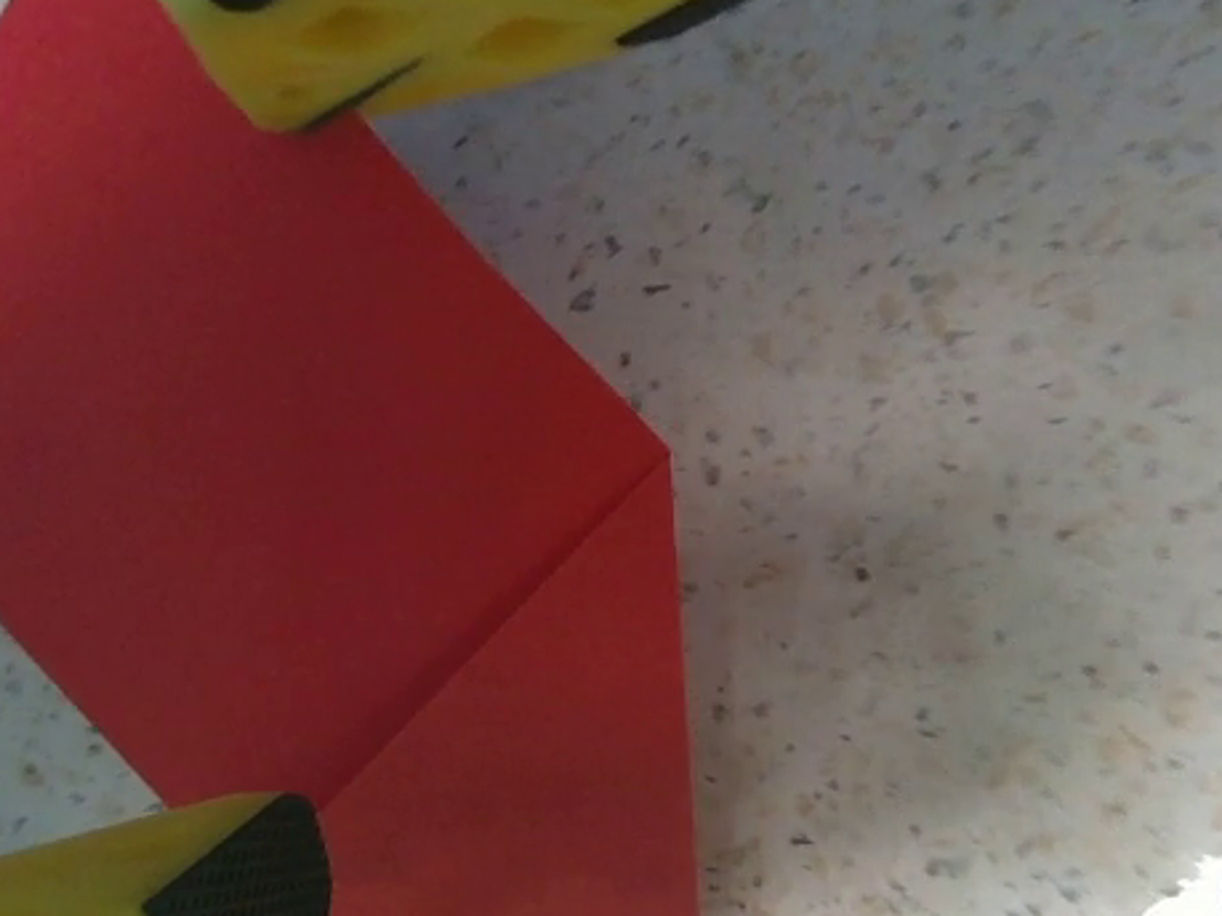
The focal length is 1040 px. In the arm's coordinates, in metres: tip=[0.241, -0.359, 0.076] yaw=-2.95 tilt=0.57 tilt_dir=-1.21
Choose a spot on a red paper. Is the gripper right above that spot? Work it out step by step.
Red paper: at (264, 464)
Spot straight below the gripper: (820, 734)
Gap right in the image ≈ -0.061 m
Gap up in the image ≈ 0.037 m
Image right, in the arm's axes = (cos(yaw), sin(yaw)) = (cos(-2.95), sin(-2.95)) = (-0.982, -0.190)
Image up, in the arm's axes = (-sin(yaw), cos(yaw)) = (0.190, -0.982)
Move = gap right · image right + gap up · image up = -0.061 · (-0.982, -0.190) + 0.037 · (0.190, -0.982) = (0.067, -0.025) m
New position = tip + move = (0.241, -0.359) + (0.067, -0.025) = (0.308, -0.384) m
Length of the move = √(0.067² + (-0.025)²) = 0.072 m
Lined up (within 0.02 m)? 0.072 ≥ 0.02, so no
